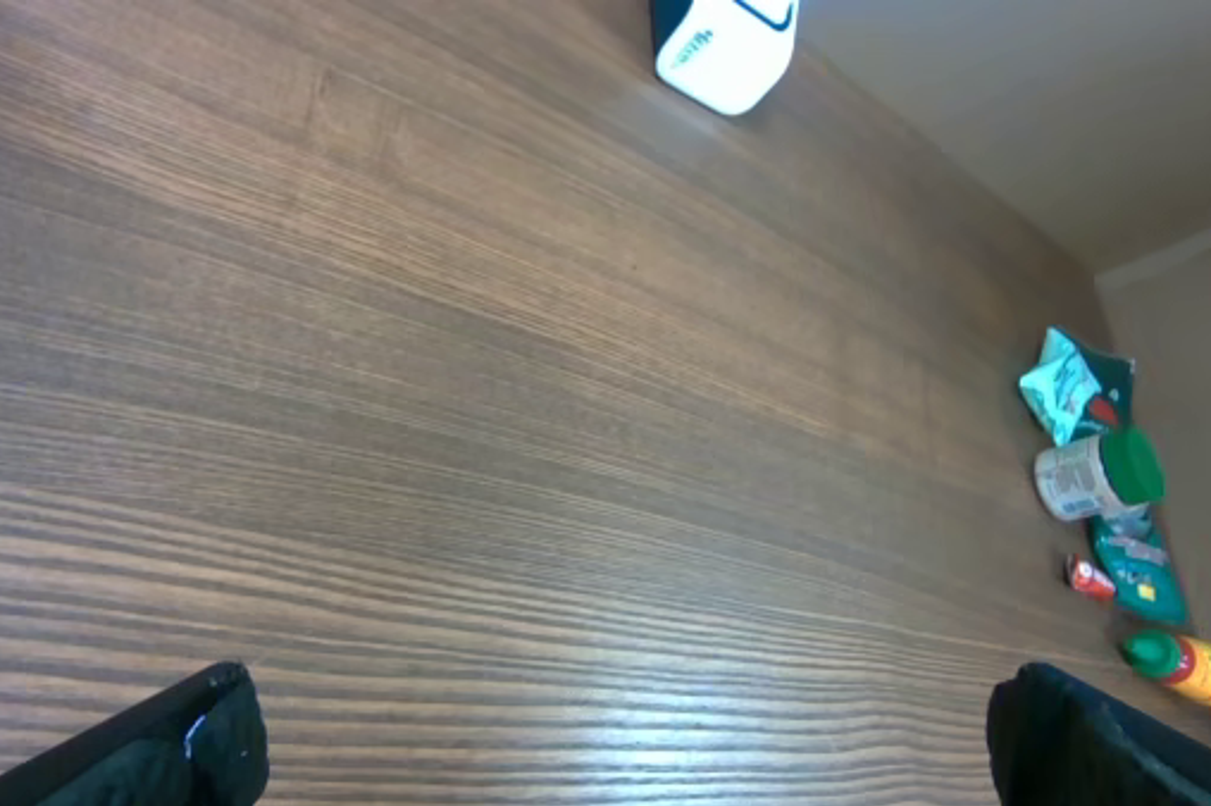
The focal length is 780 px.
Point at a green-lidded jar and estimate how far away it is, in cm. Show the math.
Pixel: (1102, 473)
Opposite edges: (1087, 436), (1107, 515)
Size in pixels = √((1107 − 1087)² + (515 − 436)²) = 81 px
Actual size ≈ 6.9 cm
Distance = focal length × actual size ÷ size in pixels = 780 × 6.9 ÷ 81 = 66.4 cm
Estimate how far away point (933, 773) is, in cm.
47.3
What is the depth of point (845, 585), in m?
0.476
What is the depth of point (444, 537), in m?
0.321
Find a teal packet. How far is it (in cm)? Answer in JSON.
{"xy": [1069, 380], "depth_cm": 75.1}
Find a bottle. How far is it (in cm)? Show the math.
Pixel: (1190, 673)
Opposite edges: (1179, 695), (1202, 641)
Size in pixels = √((1202 − 1179)² + (695 − 641)²) = 59 px
Actual size ≈ 5.2 cm
Distance = focal length × actual size ÷ size in pixels = 780 × 5.2 ÷ 59 = 68.7 cm
